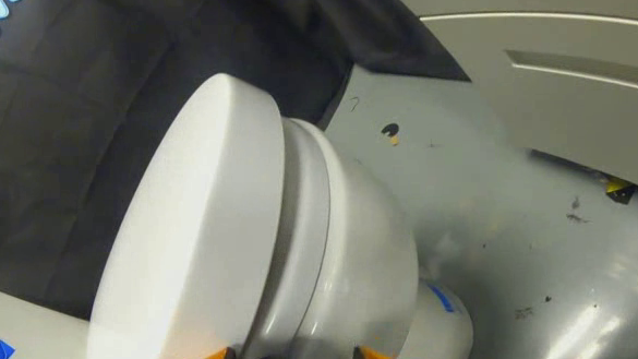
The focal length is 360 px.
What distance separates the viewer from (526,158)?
55.8cm

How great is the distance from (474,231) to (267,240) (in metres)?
0.520

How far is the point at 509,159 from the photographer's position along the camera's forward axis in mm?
584

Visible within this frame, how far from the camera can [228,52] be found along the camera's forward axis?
38.43 inches

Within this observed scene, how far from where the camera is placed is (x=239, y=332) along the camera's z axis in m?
0.138

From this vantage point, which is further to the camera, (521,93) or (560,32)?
(521,93)

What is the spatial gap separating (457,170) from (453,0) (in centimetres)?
43.9

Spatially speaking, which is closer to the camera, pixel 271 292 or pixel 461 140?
pixel 271 292

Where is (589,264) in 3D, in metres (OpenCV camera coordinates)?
(0.399, 0.131, 0.398)

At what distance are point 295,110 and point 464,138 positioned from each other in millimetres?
588

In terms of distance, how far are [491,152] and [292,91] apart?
674 millimetres

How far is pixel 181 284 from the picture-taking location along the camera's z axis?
130mm

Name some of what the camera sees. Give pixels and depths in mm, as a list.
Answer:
- grey panelled wall (570, 16): 196 mm

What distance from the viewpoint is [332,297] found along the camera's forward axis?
159 millimetres

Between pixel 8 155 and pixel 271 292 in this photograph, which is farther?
pixel 8 155

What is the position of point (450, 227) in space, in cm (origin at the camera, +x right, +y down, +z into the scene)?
(24.1, 9.6, 61.3)

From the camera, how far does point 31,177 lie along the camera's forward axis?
78.6 centimetres

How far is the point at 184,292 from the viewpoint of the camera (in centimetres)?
12.8
